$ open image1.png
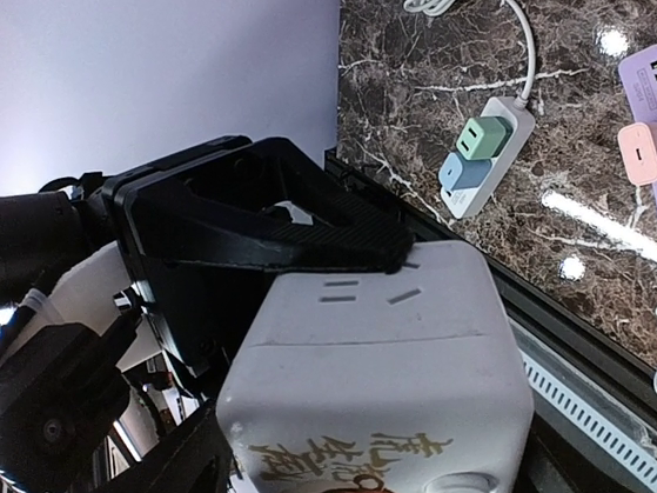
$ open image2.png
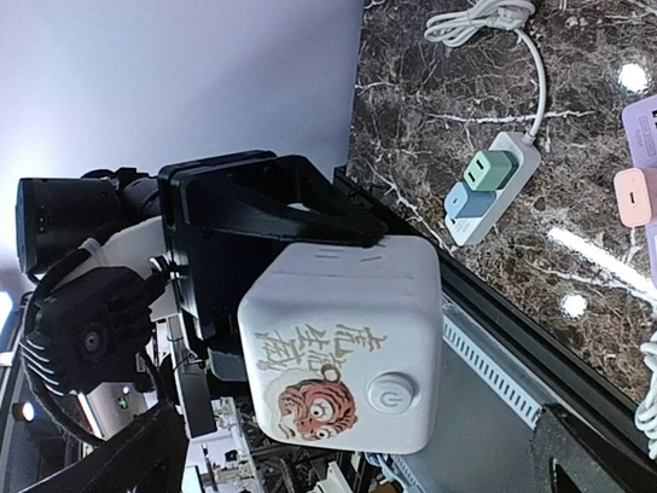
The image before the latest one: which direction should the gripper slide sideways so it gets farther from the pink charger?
left

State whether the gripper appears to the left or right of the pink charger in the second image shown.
left

